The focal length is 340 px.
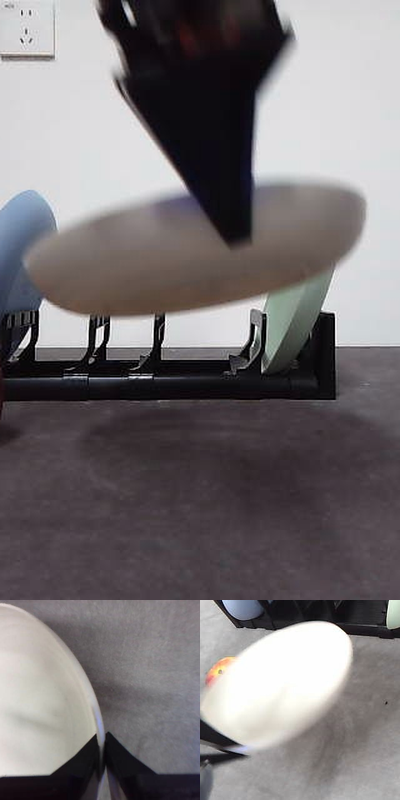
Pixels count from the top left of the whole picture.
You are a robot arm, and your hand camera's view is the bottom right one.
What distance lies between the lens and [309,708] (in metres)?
0.351

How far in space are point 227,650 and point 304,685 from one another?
0.345 meters

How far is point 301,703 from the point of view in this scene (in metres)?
0.357

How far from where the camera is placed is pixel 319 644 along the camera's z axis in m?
0.389

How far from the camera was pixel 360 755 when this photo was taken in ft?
1.429

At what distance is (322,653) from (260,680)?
78 millimetres

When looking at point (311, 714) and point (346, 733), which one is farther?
point (346, 733)

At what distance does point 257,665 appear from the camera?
0.417 metres

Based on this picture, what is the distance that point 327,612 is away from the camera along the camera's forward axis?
59.3cm

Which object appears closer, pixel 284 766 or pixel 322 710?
pixel 322 710

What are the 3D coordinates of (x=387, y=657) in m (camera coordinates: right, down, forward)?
(0.129, -0.063, 0.498)

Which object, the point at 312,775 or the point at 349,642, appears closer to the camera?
the point at 349,642

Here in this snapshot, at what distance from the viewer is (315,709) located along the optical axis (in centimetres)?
35.0

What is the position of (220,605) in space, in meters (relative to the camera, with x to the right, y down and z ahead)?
(-0.143, -0.172, 0.648)

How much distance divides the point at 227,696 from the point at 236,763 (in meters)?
0.152

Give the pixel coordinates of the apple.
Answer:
(219, 669)

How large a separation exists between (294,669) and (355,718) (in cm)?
12.8

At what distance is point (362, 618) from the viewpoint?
0.550 meters
